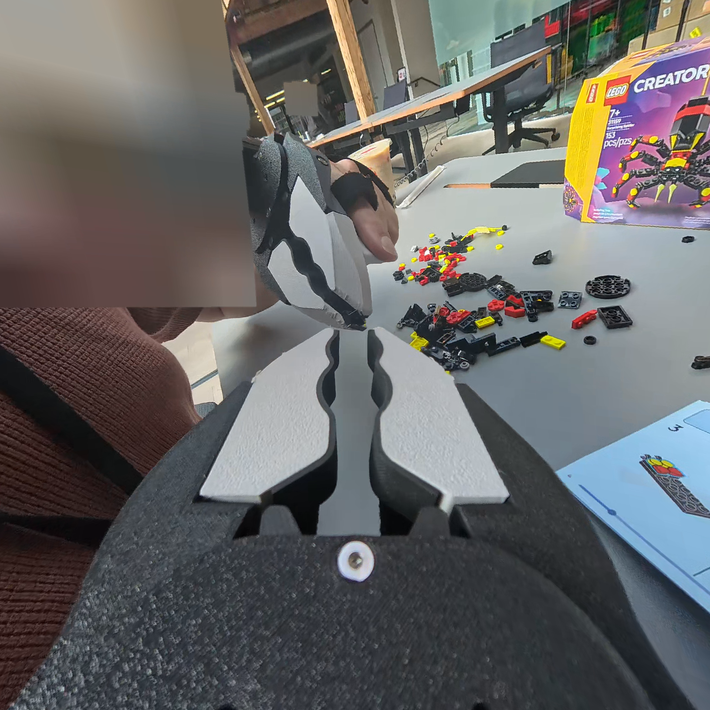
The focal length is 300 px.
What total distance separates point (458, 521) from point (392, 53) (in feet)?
23.190

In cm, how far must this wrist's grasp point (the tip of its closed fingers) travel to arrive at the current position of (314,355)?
4.1

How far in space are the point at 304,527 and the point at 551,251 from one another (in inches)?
15.14

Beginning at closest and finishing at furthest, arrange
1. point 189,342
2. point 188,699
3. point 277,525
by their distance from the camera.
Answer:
point 188,699 → point 277,525 → point 189,342

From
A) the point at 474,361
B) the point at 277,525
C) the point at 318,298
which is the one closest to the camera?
the point at 277,525

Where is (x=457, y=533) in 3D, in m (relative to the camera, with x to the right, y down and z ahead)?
(0.021, 0.037, 0.062)

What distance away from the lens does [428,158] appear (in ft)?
13.818

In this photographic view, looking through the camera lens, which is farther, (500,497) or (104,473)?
(104,473)

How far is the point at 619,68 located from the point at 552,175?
244 mm

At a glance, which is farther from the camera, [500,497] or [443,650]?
[500,497]

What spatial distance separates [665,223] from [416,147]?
319.5 cm

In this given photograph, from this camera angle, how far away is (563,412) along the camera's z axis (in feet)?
0.677

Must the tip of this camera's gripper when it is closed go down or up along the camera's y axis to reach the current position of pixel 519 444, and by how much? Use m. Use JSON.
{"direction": "down", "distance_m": 0.033}

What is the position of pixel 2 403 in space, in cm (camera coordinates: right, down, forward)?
(-19.1, 2.6, 16.2)

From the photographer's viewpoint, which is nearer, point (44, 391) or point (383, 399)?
point (383, 399)

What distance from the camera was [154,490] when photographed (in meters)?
0.063

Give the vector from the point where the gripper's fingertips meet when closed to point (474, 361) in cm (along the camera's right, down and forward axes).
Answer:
(10.8, 1.6, 12.2)

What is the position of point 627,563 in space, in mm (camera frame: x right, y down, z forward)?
(130, 100, 143)

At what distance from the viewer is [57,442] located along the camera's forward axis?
0.198 metres

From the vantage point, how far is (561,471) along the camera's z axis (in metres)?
0.181

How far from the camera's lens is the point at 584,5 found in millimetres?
2897

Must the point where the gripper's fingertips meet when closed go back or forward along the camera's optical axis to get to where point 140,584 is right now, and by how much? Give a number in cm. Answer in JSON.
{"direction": "back", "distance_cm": 9.4}

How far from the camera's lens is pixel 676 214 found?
0.294 metres

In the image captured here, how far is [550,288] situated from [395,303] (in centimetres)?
16.9

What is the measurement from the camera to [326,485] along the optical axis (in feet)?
0.239

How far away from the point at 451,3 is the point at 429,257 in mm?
5552

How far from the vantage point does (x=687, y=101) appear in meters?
0.250
